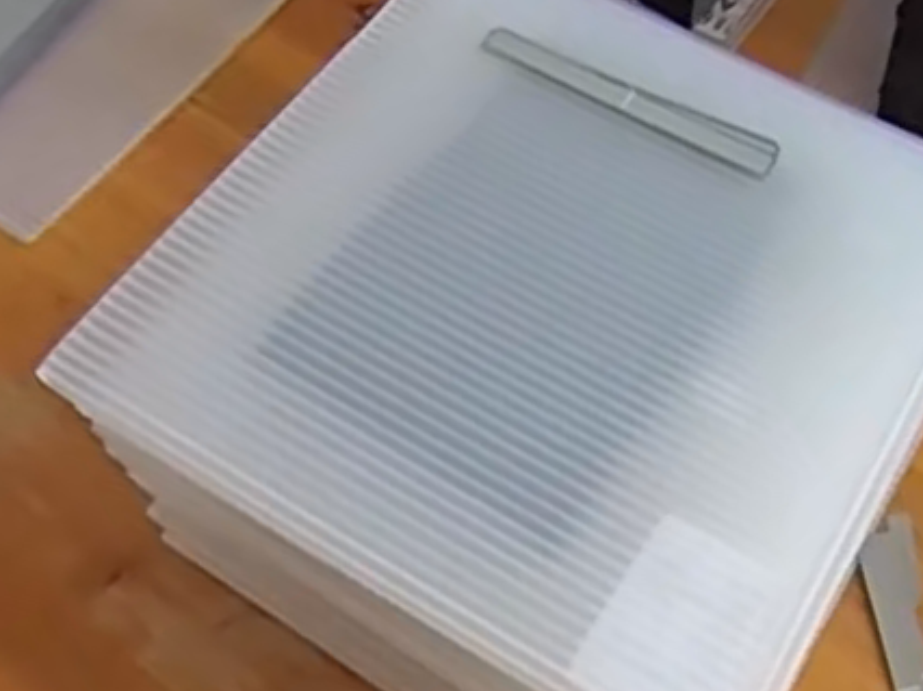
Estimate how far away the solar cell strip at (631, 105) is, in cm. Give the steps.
Opposite edges: (485, 37), (775, 164)
True span: about 7.7 cm
Span in the image = sqrt((775 - 485)^2 + (164 - 37)^2) = 317 px
Focal length: about 1320 px
Distance = focal length * true span / span in the image = 1320 * 7.7 / 317 = 32.1 cm
